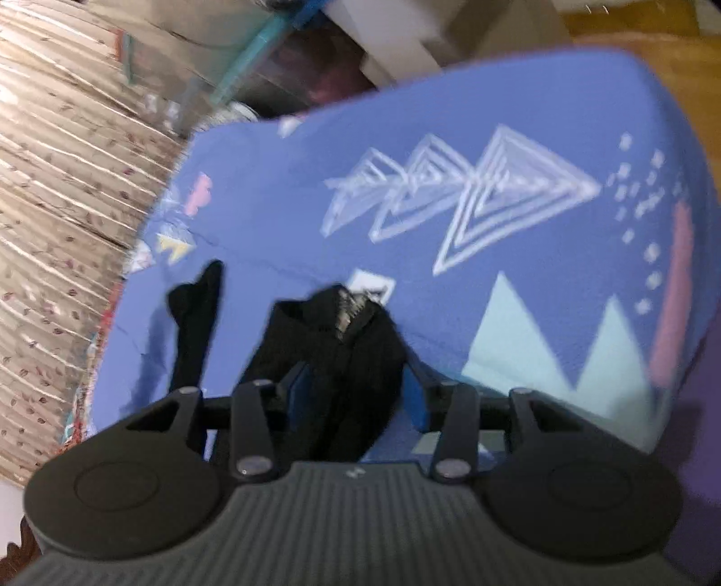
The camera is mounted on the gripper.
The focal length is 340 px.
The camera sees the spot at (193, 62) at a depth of 49 cm.
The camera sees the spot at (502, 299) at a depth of 16 cm.
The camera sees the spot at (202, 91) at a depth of 71 cm.
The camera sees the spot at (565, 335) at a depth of 13 cm.
